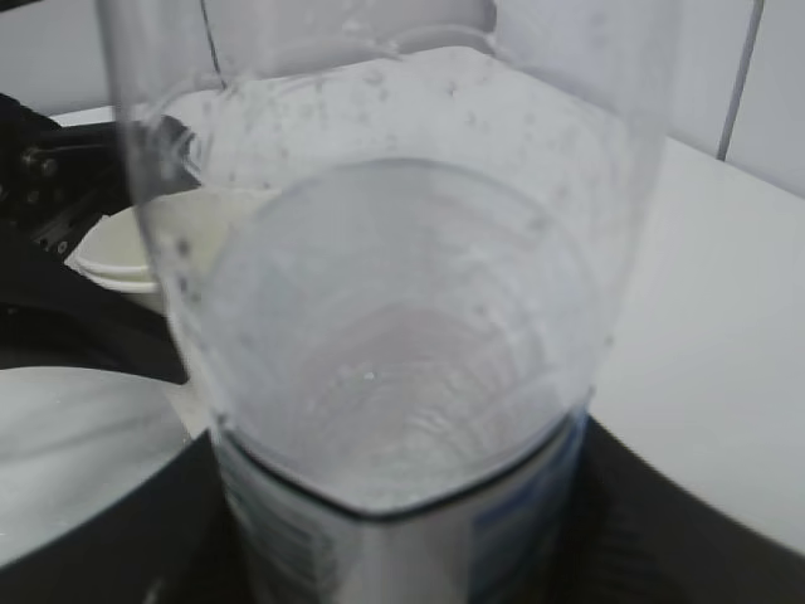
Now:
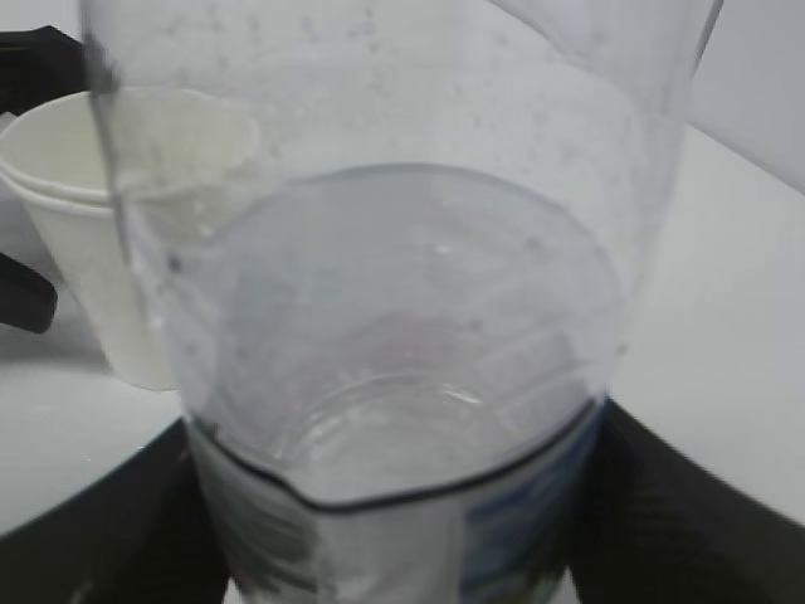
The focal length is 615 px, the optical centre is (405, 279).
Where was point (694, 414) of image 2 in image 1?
[776, 474]
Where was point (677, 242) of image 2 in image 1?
[741, 293]
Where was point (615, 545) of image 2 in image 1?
on the gripper
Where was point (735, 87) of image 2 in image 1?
[782, 130]
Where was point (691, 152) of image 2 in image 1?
[746, 198]
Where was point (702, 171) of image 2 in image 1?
[760, 216]
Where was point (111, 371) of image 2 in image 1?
hidden
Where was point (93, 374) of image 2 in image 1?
hidden
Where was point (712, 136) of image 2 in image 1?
[767, 179]
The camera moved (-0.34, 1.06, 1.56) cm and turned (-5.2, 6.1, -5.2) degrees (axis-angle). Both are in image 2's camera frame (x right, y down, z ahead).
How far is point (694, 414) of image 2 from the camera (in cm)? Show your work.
Same point in image 1: (776, 474)
Lens distortion: small
Without the rotation = (776, 474) rotated by (5.2, -6.1, 5.2) degrees = (669, 433)
Disparity in x = 669 - 694 = -25 px
Pixels from centre = 669 - 405 = 264 px
Depth = (focal length * move right - pixels from centre * move ahead) / disparity = (615 * (-0.34) - 264 * 1.56) / (-25) = (-209.1 - 411.84) / (-25) = -620.94 / (-25) = 24.8 cm
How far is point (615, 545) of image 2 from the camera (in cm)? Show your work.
Same point in image 1: it moves with the camera, so can't triangulate
Depth by eye ~ 8.6 cm
